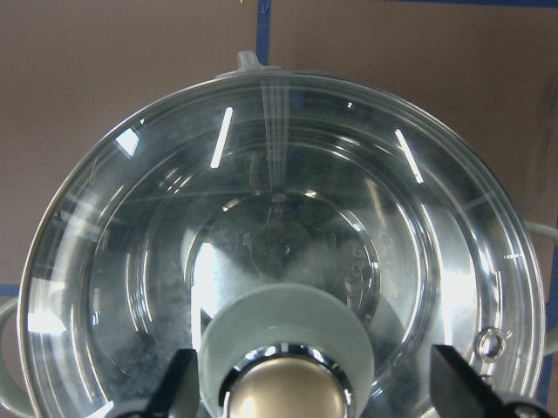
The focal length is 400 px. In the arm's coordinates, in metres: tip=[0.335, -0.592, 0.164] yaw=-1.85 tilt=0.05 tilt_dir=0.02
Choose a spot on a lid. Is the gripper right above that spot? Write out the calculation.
Lid: pixel (407, 212)
Where the gripper would land: (311, 357)
Offset right in the image ≈ 0.061 m
Offset up in the image ≈ 0.052 m
Image right, in the arm's axes = (cos(yaw), sin(yaw)) = (cos(-1.85), sin(-1.85)) = (-0.276, -0.961)
Image up, in the arm's axes = (-sin(yaw), cos(yaw)) = (0.961, -0.276)
Move = offset right × image right + offset up × image up = 0.061 × (-0.276, -0.961) + 0.052 × (0.961, -0.276) = (0.033, -0.073) m
New position = tip + move = (0.335, -0.592) + (0.033, -0.073) = (0.368, -0.665) m
Distance to move = √(0.033² + (-0.073)²) = 0.080 m
Lined up (within 0.02 m)? 0.080 ≥ 0.02, so no
